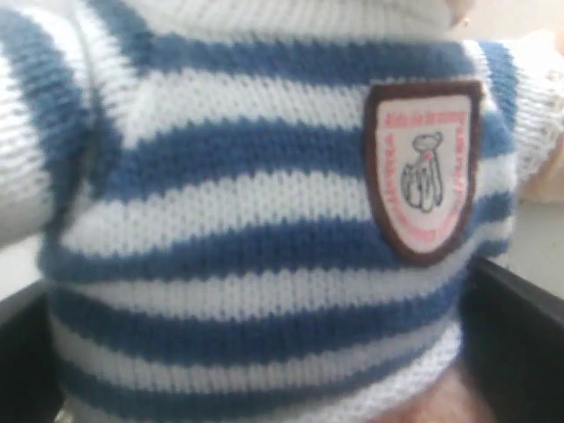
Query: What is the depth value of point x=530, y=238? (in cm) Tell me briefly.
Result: The estimated depth of point x=530, y=238 from the camera is 14.4 cm.
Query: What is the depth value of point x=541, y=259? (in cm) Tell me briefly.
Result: The estimated depth of point x=541, y=259 from the camera is 14.1 cm.
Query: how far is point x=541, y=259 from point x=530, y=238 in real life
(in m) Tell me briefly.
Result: Taking depth into account, point x=530, y=238 and point x=541, y=259 are 0.007 m apart.
